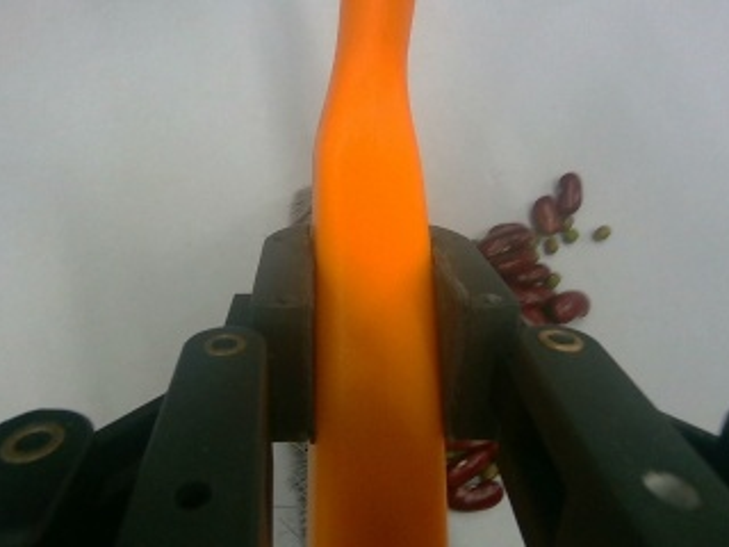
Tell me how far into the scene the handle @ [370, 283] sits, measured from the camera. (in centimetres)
8.1 centimetres
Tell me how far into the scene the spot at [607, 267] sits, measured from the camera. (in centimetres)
16.0 centimetres
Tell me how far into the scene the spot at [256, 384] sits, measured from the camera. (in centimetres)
6.3 centimetres
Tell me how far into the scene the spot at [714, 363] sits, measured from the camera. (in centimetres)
15.2 centimetres
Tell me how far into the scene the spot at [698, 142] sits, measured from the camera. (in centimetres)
17.3 centimetres
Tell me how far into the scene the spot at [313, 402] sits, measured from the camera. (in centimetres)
7.9 centimetres
